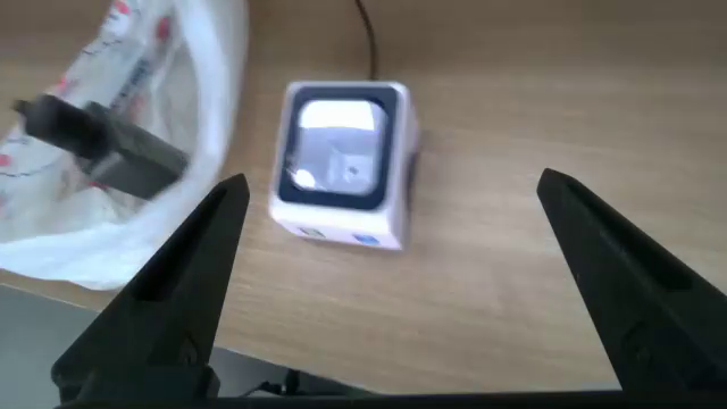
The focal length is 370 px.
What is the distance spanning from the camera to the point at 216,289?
0.096m

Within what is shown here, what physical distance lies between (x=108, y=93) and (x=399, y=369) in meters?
0.415

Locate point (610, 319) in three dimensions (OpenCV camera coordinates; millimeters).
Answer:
(59, 28, 88)

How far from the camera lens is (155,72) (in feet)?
1.432

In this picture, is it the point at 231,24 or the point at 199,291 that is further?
the point at 231,24

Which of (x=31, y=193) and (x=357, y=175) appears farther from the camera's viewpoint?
(x=31, y=193)

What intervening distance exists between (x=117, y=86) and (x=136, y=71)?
3.0cm

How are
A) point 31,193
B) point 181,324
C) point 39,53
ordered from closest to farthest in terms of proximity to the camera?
point 181,324
point 31,193
point 39,53

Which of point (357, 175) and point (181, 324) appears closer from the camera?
point (181, 324)

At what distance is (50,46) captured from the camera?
1.702ft

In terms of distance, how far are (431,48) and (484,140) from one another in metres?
0.120

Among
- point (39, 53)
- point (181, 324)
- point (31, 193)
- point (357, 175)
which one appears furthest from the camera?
point (39, 53)

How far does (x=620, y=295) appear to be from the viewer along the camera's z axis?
0.084 metres

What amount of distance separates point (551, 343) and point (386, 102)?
0.708 feet

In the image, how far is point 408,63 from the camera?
1.251 feet

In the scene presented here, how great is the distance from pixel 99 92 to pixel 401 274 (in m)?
0.378

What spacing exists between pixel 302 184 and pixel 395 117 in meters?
0.088

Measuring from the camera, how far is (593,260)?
3.73 inches

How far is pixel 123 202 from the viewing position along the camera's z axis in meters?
0.382

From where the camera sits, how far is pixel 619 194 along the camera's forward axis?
0.293 metres

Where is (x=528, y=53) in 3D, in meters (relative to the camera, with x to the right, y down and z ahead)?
(0.158, -0.143, 0.355)

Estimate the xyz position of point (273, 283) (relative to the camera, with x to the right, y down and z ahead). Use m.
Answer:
(-0.080, 0.072, 0.331)

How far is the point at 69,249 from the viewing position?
0.292m
